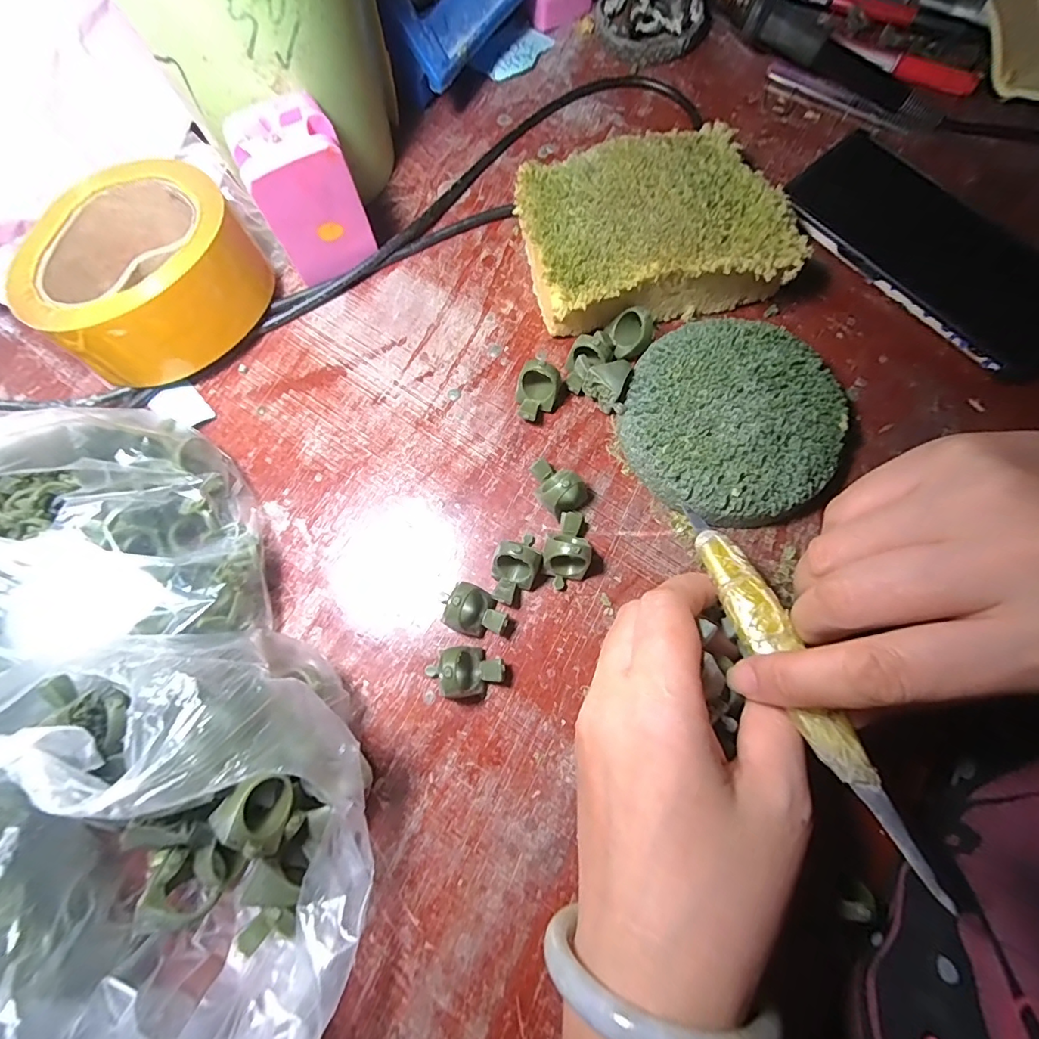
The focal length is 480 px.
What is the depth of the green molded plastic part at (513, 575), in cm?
21.9
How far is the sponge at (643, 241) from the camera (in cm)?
25.8
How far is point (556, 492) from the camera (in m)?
0.219
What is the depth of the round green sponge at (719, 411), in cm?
23.8
